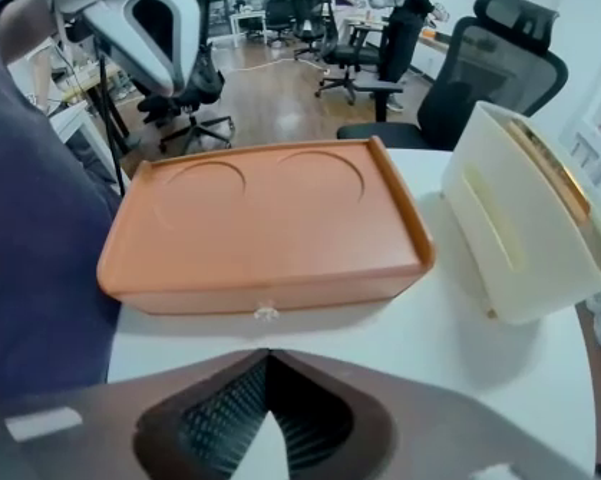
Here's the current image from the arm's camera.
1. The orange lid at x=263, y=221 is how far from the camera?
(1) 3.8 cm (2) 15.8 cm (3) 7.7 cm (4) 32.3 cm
(2) 15.8 cm
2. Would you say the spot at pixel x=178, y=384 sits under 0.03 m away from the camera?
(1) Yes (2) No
(2) No
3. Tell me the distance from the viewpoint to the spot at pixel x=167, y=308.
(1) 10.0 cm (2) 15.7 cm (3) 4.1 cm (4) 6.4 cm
(2) 15.7 cm
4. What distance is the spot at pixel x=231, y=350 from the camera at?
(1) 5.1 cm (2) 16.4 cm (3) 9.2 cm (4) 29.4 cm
(2) 16.4 cm
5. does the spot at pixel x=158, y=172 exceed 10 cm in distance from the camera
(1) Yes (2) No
(1) Yes
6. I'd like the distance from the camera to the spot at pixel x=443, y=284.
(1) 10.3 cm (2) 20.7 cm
(2) 20.7 cm
